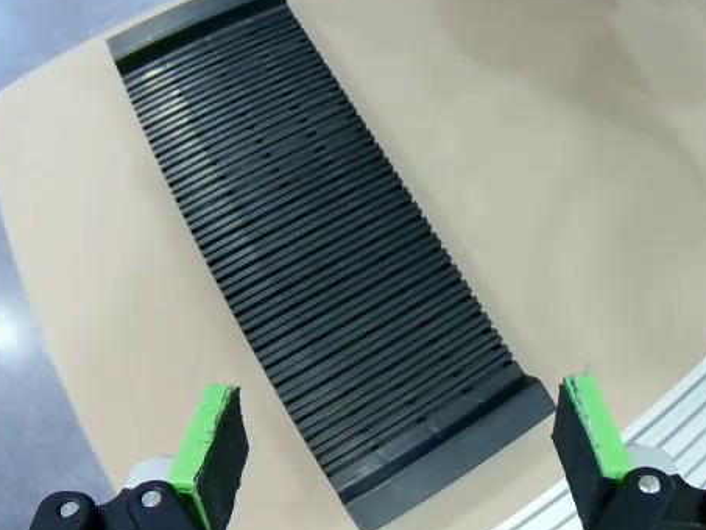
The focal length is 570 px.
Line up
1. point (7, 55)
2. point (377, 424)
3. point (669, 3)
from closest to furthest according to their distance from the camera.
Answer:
point (377, 424) < point (669, 3) < point (7, 55)

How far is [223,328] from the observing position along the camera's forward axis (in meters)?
0.459

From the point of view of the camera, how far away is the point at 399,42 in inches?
21.36

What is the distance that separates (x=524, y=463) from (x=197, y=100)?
1.408ft

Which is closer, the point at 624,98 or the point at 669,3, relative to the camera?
the point at 624,98

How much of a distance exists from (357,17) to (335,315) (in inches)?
12.30

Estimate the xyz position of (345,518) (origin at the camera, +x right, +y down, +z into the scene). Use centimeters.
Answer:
(-0.9, 20.5, 42.7)

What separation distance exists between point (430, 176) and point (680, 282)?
0.274m

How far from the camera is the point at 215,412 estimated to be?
0.127 meters

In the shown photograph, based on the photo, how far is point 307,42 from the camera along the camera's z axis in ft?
1.670

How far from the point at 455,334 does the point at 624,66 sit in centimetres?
37.5

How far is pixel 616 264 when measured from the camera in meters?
0.499

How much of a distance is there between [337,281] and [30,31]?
1566 millimetres

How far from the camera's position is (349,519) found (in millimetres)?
426

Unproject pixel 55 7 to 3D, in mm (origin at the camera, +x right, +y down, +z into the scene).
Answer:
(-949, -783, 1469)

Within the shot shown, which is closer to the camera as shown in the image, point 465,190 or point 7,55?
point 465,190

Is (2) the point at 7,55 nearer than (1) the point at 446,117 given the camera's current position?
No

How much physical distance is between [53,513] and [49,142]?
1.618 feet

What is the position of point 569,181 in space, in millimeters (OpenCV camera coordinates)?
(210, -80, 517)

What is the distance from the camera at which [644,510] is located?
0.276 ft

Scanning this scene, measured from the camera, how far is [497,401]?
433 millimetres

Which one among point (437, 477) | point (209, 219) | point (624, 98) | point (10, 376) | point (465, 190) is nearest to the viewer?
point (437, 477)

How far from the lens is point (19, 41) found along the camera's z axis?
142.5 cm
